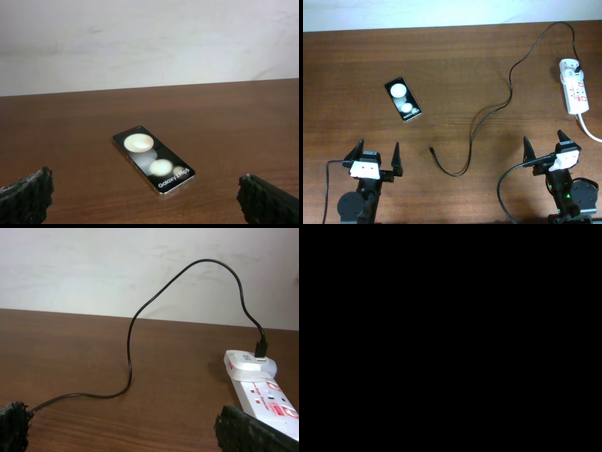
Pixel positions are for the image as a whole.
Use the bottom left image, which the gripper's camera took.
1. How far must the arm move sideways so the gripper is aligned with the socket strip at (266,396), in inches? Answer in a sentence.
The TCP must translate sideways to align with the socket strip at (266,396), by 8.5 in right.
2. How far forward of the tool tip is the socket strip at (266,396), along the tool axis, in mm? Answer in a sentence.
The axial distance from the jaws to the socket strip at (266,396) is 172 mm.
